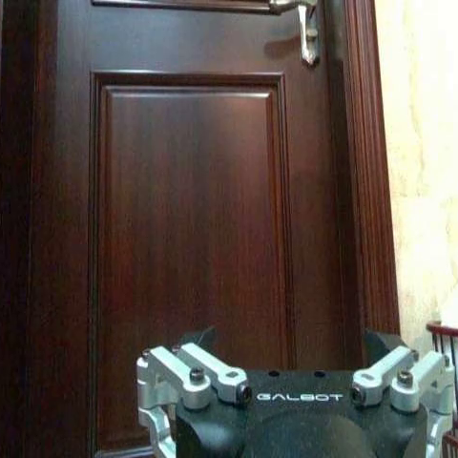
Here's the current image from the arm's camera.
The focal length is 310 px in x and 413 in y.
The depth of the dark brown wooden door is 70.2cm.
